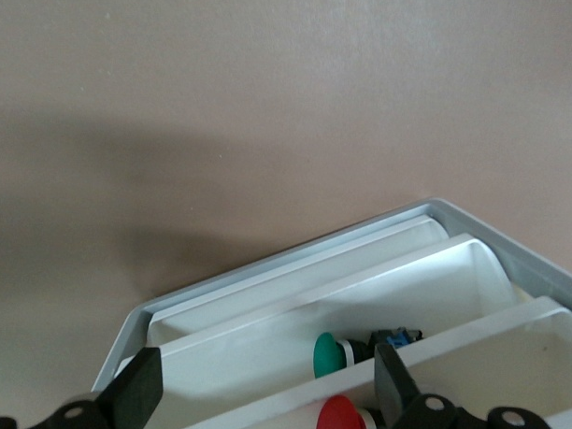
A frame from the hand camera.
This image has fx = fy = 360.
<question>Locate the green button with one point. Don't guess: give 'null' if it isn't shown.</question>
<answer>328,353</answer>
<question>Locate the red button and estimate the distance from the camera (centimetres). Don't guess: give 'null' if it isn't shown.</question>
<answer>341,421, 15.9 centimeters</answer>
